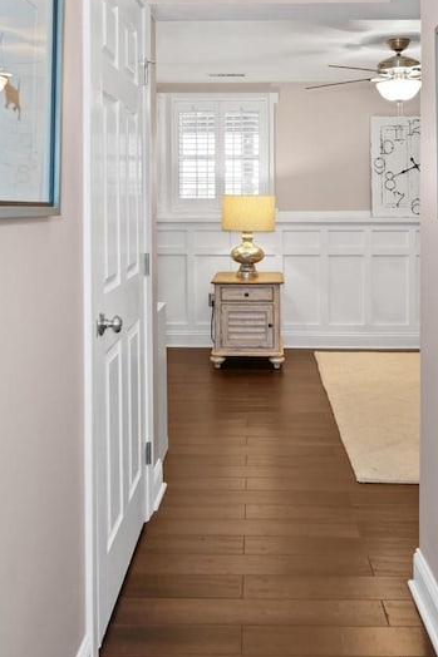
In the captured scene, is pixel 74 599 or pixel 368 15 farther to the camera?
pixel 368 15

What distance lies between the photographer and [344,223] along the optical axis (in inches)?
242

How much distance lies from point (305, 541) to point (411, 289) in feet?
12.2

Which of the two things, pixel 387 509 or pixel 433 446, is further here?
pixel 387 509

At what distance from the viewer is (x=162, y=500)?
3.27 m

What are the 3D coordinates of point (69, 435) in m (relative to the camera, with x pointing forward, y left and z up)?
(1.88, 0.38, -0.27)

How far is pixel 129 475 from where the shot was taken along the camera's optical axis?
271 cm

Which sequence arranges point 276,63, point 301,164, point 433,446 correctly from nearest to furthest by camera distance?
point 433,446, point 276,63, point 301,164

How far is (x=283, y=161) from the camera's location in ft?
20.4

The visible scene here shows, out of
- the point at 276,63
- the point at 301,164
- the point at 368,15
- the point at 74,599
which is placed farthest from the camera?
the point at 301,164

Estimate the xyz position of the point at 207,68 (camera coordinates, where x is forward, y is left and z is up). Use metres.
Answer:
(5.52, 0.09, 2.11)

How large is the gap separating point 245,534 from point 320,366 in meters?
2.77

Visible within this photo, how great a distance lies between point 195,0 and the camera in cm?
280

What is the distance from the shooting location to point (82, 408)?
6.56ft

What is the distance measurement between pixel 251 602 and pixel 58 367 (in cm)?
120

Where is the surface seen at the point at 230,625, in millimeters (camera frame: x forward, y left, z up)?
(2386, -38, -914)

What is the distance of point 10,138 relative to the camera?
4.28 feet

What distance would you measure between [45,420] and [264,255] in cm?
458

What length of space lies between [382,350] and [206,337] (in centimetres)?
154

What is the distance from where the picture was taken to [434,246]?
2.25 meters

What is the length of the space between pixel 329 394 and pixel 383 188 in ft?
7.39

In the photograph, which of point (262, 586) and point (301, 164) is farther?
point (301, 164)

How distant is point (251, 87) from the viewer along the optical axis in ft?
20.0
